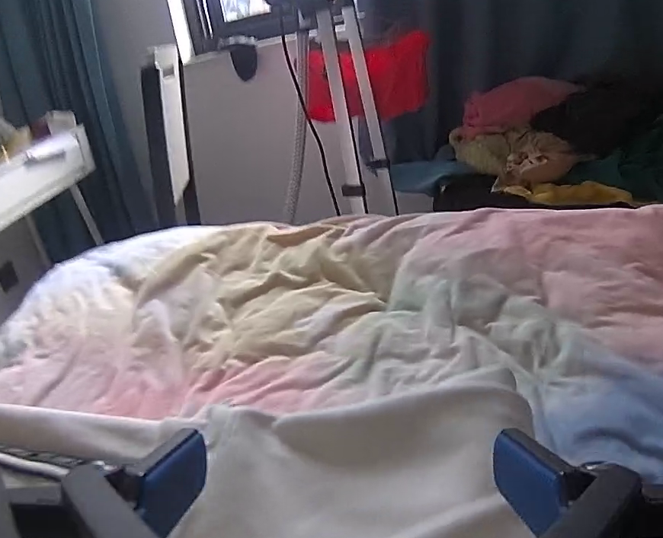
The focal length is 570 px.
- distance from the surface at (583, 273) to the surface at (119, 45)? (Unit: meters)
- 2.216 m
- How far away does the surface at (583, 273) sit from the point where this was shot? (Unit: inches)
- 20.9 in
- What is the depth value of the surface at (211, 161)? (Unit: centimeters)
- 218.9 cm
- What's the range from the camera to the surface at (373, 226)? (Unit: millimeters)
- 710 mm
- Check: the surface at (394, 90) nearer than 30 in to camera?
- no
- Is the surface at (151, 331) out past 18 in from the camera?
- yes
